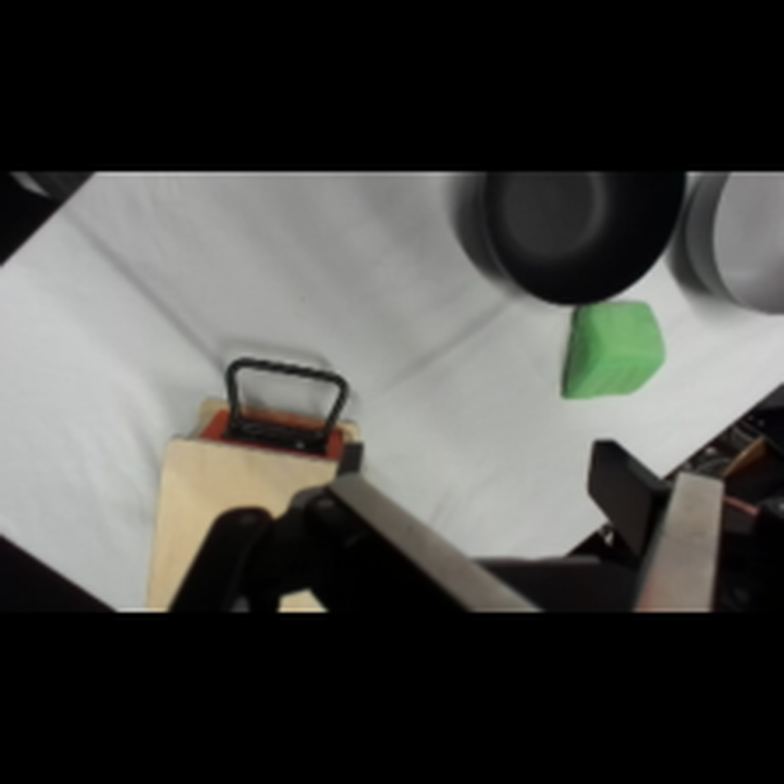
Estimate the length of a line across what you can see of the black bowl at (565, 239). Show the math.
Physical size ≈ 15.5 cm
Opposite edges: (488, 238), (670, 238)
Apparent size = 670 − 488 = 182 px
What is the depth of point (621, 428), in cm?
49.0
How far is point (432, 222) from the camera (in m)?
0.395
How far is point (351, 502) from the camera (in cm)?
9.9
